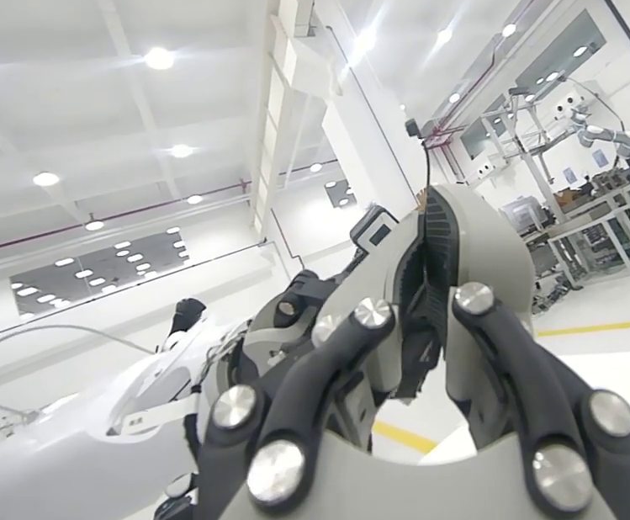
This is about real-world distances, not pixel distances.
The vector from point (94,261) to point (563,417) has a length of 24.9 feet.
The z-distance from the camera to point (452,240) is 0.3 feet.
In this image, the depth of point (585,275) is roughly 11.8 feet.
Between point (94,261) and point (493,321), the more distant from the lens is point (94,261).
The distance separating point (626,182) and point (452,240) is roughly 14.2 feet.
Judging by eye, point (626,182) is 9.9 feet from the camera.
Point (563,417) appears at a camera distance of 0.2 feet.
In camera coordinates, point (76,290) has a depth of 22.7 feet.
